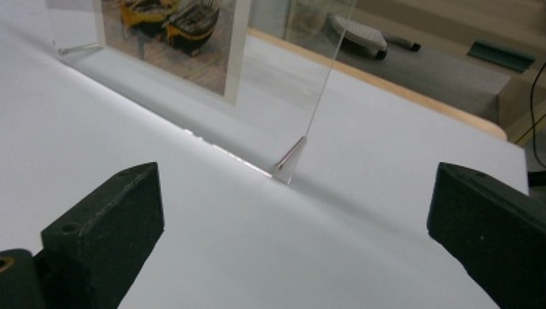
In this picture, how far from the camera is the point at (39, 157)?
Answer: 26.3 cm
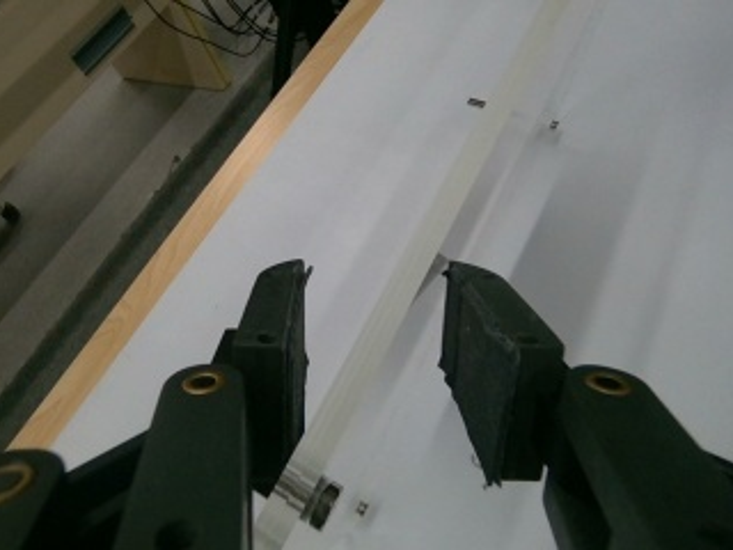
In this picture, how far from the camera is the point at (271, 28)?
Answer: 175.1 cm
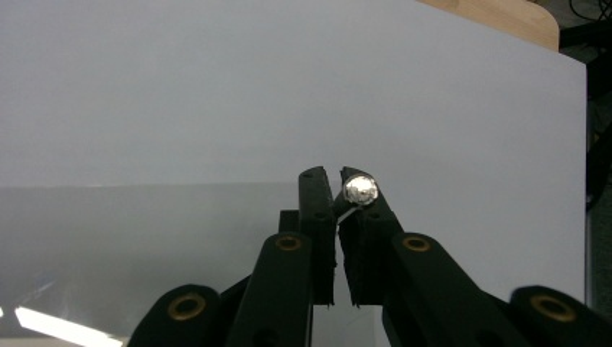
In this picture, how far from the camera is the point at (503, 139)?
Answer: 20.1 cm
